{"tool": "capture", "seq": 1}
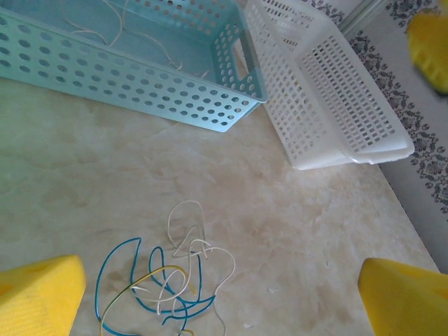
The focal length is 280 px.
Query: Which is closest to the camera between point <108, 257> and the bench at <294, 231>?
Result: point <108, 257>
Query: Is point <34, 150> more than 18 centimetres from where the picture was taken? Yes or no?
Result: yes
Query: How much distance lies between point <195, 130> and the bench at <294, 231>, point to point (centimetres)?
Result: 19.3 centimetres
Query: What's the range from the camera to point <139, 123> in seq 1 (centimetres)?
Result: 32.4 centimetres
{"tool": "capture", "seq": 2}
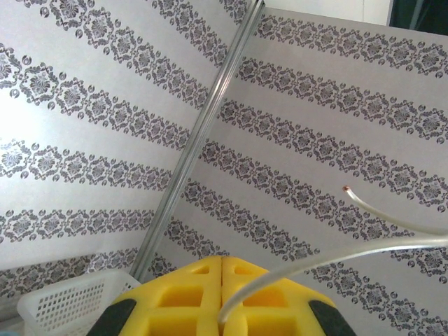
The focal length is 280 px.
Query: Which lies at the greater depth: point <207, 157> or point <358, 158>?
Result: point <207, 157>
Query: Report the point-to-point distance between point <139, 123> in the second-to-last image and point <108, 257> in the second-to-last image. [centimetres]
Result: 15.7 centimetres
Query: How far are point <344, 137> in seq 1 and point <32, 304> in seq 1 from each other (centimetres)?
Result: 58.8 centimetres
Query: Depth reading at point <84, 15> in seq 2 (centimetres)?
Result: 46.5 centimetres
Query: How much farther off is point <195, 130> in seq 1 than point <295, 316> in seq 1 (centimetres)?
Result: 5.4 centimetres
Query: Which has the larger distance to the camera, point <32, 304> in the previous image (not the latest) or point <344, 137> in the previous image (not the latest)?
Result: point <344, 137> in the previous image (not the latest)
